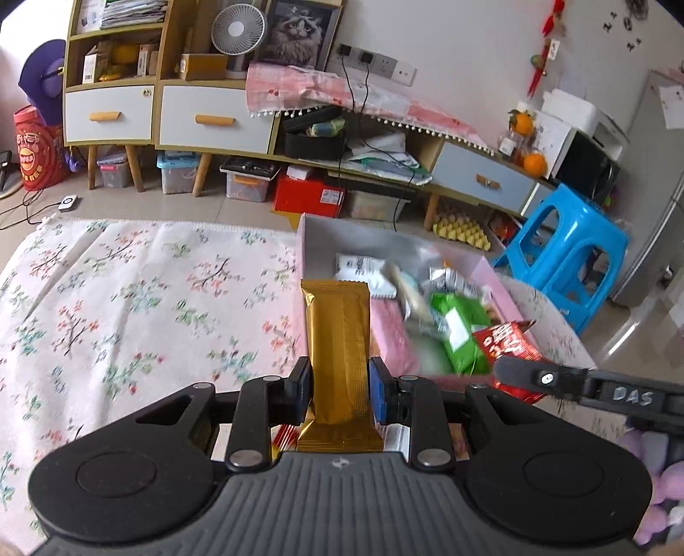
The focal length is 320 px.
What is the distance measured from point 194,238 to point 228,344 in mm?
146

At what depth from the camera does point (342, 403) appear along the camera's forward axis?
0.14 meters

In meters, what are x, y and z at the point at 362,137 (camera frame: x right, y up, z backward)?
(0.079, 0.518, -0.992)

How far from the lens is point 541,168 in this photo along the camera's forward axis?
1.02 m

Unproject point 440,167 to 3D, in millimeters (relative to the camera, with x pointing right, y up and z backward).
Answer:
(349, 427, -1004)

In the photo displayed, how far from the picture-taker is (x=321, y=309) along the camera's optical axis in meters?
0.16

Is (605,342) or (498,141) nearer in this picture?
(498,141)

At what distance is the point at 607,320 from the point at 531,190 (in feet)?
3.01

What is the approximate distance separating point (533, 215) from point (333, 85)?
0.84 metres

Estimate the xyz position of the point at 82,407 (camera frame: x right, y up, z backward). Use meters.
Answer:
(-0.184, -0.084, -0.161)

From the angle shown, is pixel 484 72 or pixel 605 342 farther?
pixel 605 342

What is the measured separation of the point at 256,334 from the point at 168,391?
90 mm

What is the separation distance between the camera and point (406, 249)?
380 mm

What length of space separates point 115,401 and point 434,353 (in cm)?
27.7

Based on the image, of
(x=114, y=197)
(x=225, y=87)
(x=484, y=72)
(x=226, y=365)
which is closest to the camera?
(x=226, y=365)

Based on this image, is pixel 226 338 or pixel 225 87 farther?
pixel 225 87

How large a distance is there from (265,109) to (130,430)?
0.94m

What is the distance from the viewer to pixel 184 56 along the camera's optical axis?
0.65m

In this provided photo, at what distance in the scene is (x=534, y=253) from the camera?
43.94 inches

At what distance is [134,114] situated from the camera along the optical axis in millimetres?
717

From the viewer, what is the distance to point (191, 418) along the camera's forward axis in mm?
72

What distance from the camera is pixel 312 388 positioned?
0.446 feet

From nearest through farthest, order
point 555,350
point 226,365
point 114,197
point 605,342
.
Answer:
point 226,365 → point 555,350 → point 114,197 → point 605,342
